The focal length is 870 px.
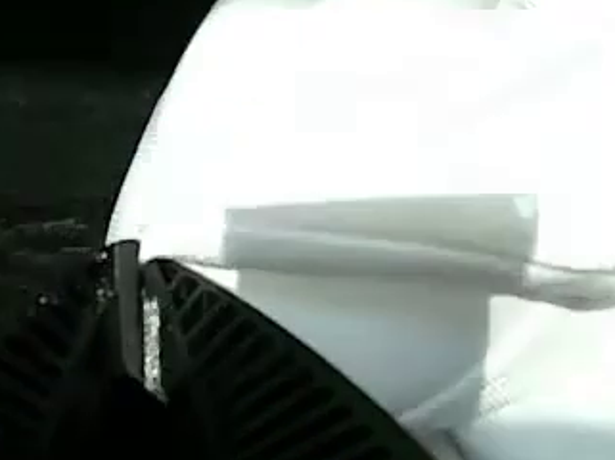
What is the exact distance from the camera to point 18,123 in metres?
0.184

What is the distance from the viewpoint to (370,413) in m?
0.099

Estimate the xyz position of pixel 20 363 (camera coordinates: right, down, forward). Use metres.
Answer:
(-0.035, 0.016, 0.105)

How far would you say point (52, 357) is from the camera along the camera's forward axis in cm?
10.6

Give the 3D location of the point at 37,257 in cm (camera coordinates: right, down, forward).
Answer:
(-6.1, 0.7, 19.3)

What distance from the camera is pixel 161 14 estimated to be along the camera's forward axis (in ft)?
0.583

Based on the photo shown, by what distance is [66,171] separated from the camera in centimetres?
18.7

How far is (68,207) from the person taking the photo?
0.190 m

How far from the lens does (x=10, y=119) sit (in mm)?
184

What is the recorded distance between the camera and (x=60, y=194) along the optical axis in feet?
0.620
